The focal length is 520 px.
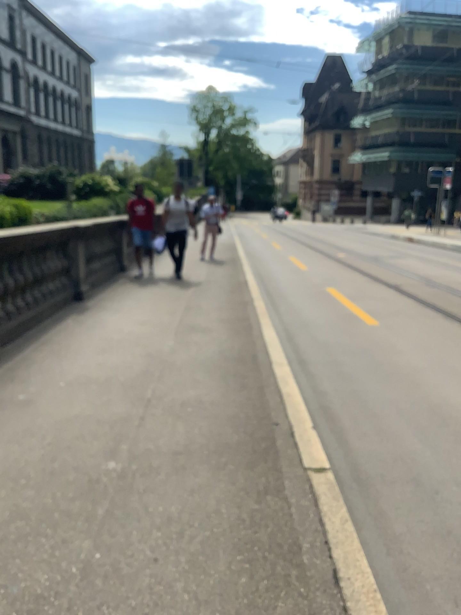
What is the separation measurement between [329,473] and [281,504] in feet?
1.42

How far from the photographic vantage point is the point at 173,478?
2.61 meters

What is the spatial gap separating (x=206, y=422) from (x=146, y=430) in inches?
14.8

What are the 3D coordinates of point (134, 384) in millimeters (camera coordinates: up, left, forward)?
(-614, 699, 3822)

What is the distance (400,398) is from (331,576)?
2.24 meters

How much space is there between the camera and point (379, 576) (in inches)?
83.2

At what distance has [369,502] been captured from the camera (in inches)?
103

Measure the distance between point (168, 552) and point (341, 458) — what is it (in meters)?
1.33

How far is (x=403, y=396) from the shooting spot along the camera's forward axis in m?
4.07

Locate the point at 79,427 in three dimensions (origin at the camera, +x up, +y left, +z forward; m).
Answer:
(-0.76, 0.90, 3.12)

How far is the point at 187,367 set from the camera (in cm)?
423

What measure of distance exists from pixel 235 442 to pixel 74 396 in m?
1.24

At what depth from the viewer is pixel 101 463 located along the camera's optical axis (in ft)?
8.96

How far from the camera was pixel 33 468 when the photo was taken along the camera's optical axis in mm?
2670

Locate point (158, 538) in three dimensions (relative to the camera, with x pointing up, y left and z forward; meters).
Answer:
(-0.99, 0.30, 2.16)

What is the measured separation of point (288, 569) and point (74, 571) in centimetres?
82

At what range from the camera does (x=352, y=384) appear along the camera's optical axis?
13.9 feet

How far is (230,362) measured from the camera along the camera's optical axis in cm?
440
